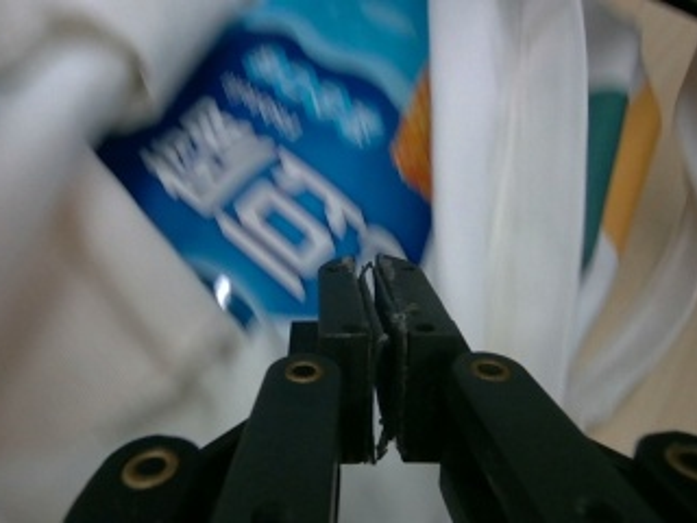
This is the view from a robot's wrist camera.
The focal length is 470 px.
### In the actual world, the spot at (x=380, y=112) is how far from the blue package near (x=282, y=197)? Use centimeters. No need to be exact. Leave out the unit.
5

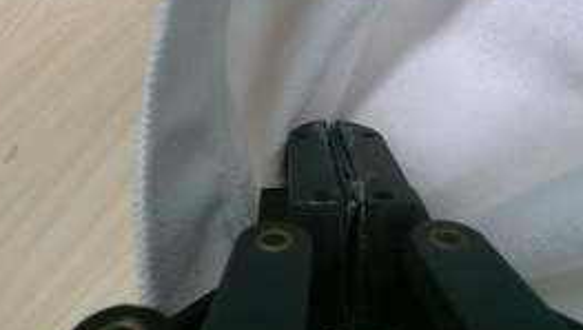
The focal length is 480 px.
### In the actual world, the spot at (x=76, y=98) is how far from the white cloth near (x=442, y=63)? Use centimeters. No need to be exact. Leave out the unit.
16

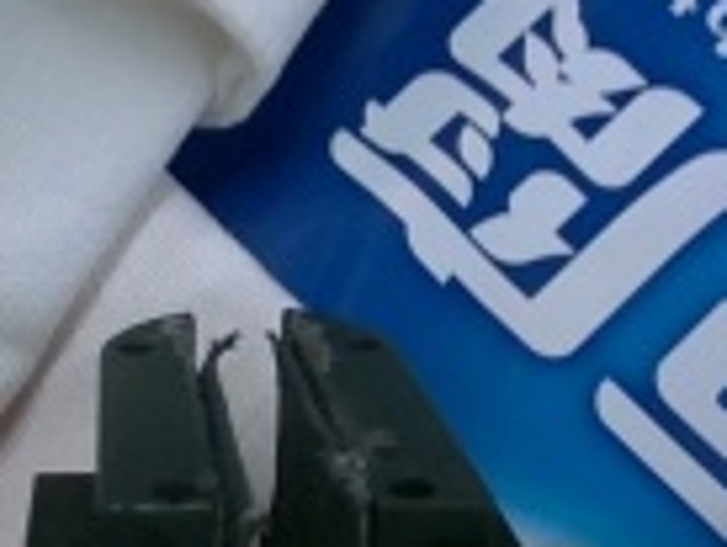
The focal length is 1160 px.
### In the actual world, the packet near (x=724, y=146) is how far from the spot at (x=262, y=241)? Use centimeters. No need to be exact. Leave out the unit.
5

